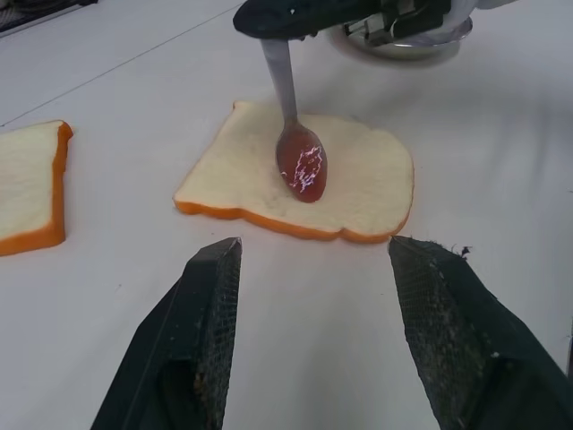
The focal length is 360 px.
Q1. Along the viewing direction, how far away is the spot at column 458, row 382? Tell me briefly.
A1. 6.6 cm from the camera.

Q2. Does the spot at column 233, row 117 sit beyond the 40 cm mark from the camera? (yes/no)
A2. no

Q3. am i right that the spot at column 192, row 379 is further from camera than the spot at column 86, row 147
(yes/no)
A3. no

Q4. Measured from the camera, is the spot at column 23, row 256 farther than the spot at column 196, row 151? (yes/no)
A4. no

